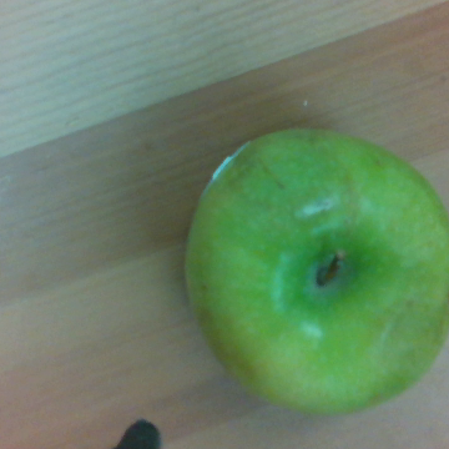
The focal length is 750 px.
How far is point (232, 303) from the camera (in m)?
0.166
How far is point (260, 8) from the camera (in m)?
0.203
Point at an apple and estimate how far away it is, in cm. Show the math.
Position in the image: (322, 253)
Opposite edges: (284, 406), (360, 140)
Size in the image = √((360 - 284)² + (406 - 140)²) = 277 px
True size ≈ 6.2 cm
Distance = focal length · true size / size in the image = 750 · 6.2 / 277 = 16.8 cm
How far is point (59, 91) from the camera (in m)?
0.200
